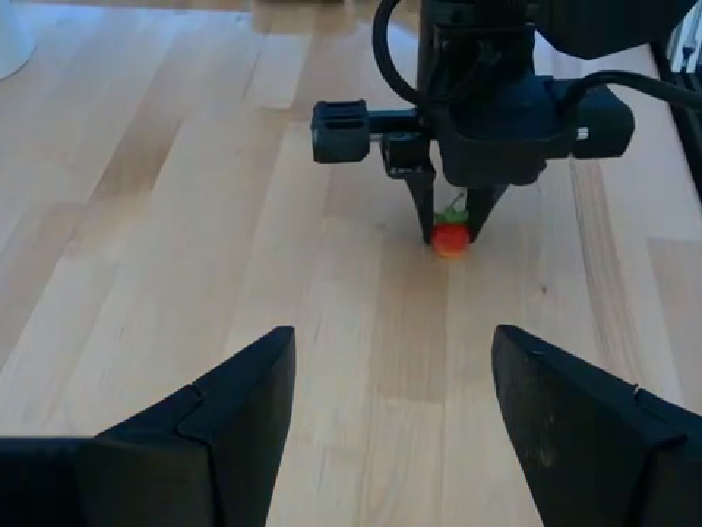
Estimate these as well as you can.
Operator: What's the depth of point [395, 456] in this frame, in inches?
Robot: Around 11 inches
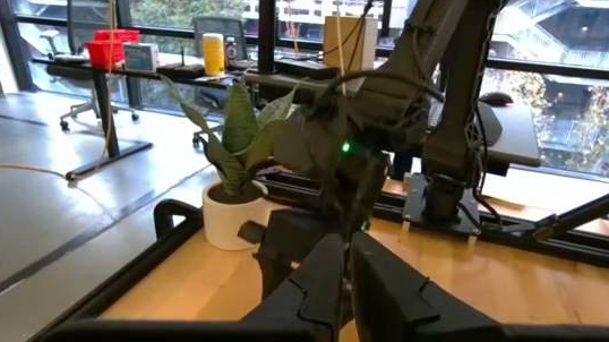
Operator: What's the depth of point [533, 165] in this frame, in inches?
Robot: Around 31 inches
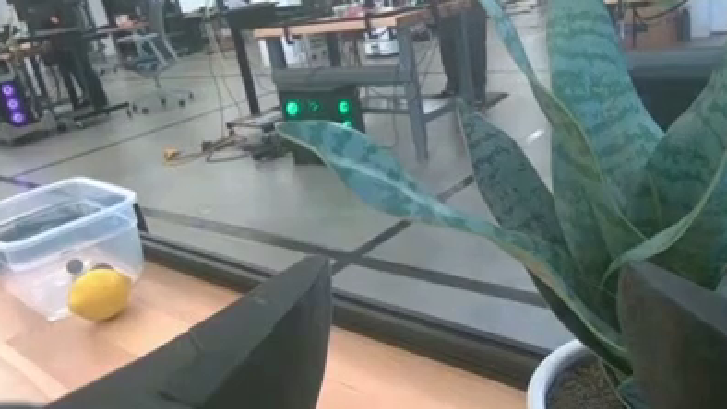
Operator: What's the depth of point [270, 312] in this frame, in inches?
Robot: Around 3 inches
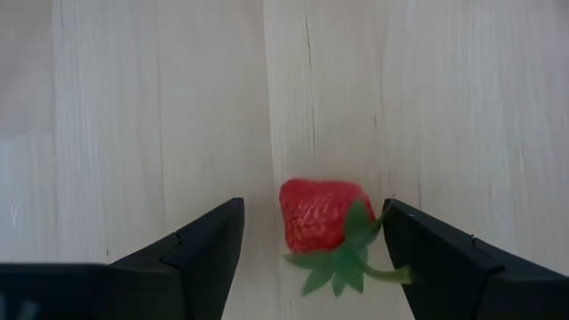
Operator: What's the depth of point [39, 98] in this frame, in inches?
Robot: Around 5 inches
